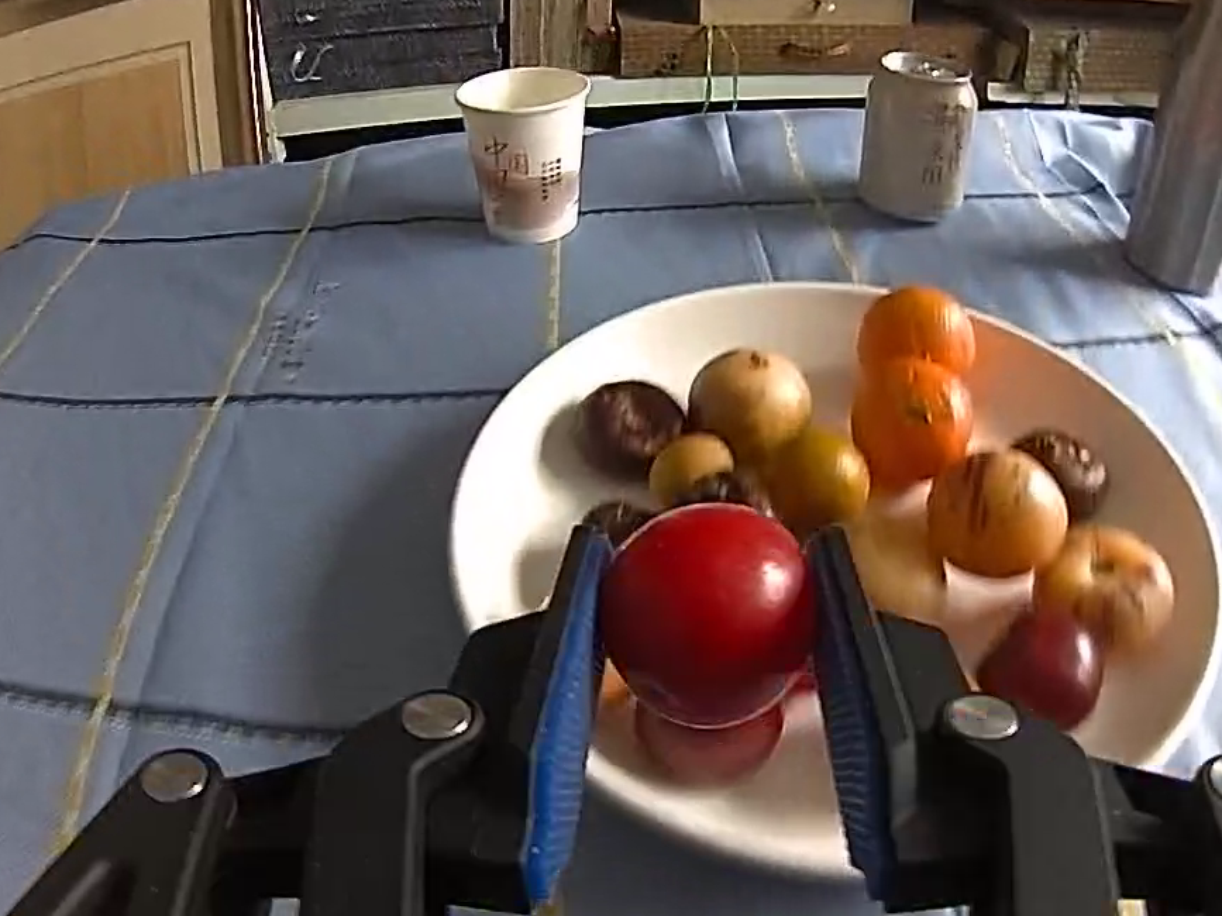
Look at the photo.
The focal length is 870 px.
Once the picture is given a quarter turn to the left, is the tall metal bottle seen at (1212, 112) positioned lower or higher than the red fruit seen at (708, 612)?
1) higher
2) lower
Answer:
1
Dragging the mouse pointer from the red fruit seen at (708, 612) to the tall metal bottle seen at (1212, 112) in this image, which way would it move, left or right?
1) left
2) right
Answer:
2
